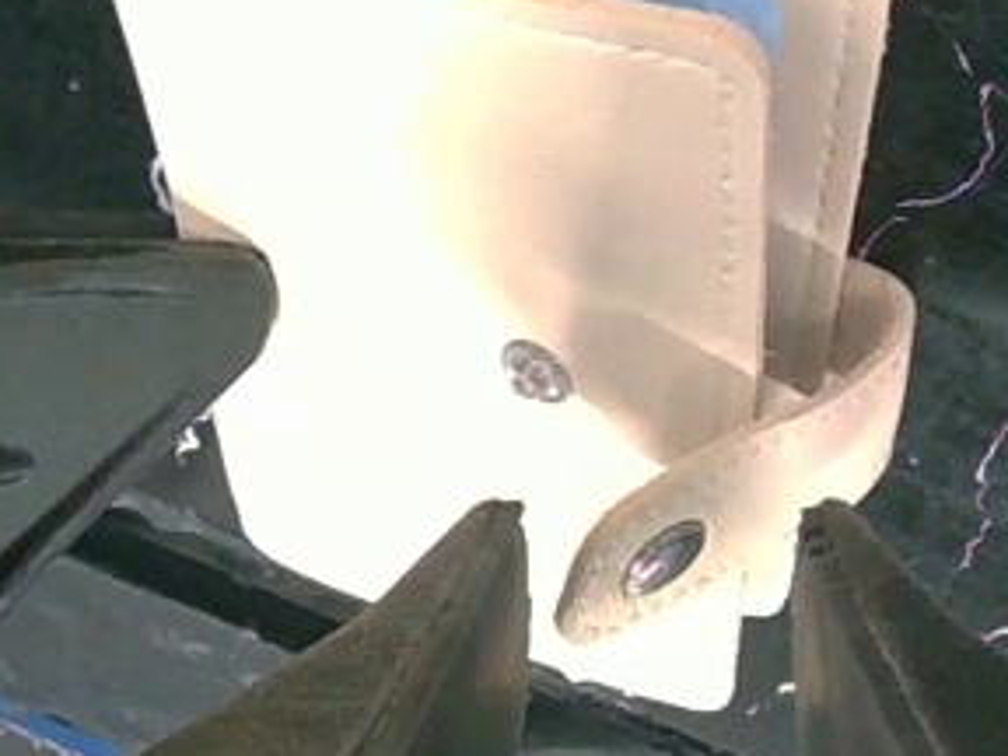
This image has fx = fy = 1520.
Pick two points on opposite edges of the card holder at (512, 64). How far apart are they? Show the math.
Real size ≈ 8.9 cm
Edge pixels: (169, 196), (911, 339)
Apparent size = √((911 − 169)² + (339 − 196)²) = 756 px
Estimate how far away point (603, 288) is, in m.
0.16
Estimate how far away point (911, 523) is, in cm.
19.5
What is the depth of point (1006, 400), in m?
0.18
